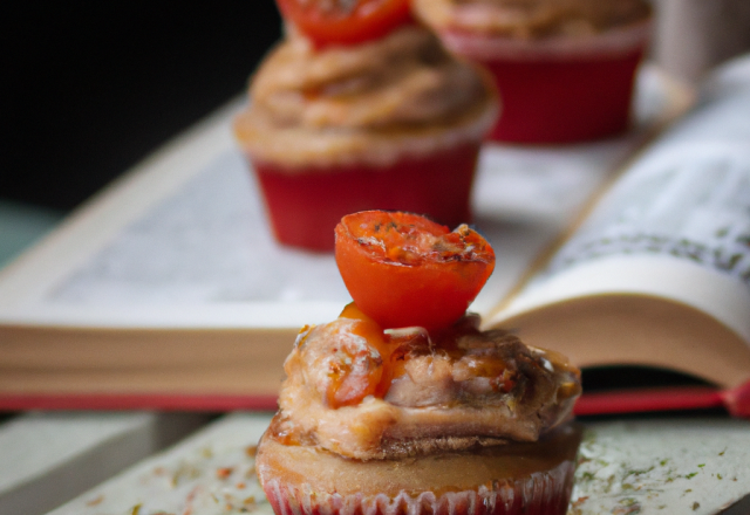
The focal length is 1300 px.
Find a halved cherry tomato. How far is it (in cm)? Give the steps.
Position in the image: (410, 268)
Edges: (335, 251), (483, 285)
Size in the image = √((483 - 335)² + (285 - 251)²) = 152 px
True size ≈ 2.8 cm
Depth = focal length · true size / size in the image = 1300 · 2.8 / 152 = 23.9 cm
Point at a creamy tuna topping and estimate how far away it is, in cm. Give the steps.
Position in the image: (420, 391)
Edges: (281, 393), (579, 386)
Size in the image = √((579 - 281)² + (393 - 386)²) = 298 px
True size ≈ 5.5 cm
Depth = focal length · true size / size in the image = 1300 · 5.5 / 298 = 24.0 cm
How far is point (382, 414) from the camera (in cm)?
23.7
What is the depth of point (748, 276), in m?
0.34
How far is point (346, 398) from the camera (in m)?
0.24
